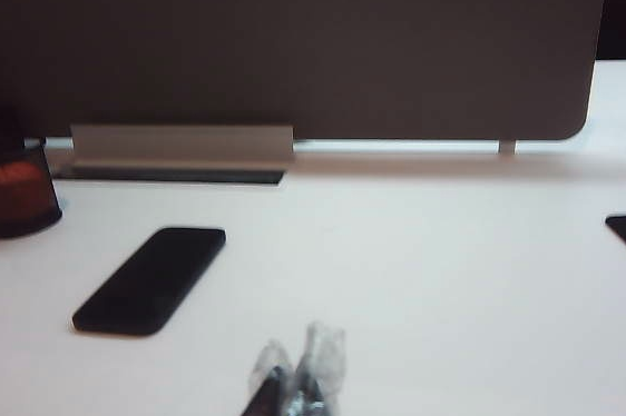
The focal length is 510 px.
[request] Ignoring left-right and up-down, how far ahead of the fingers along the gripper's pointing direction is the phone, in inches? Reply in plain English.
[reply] Roughly 11.8 inches.
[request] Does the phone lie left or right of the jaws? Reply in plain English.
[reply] Left!
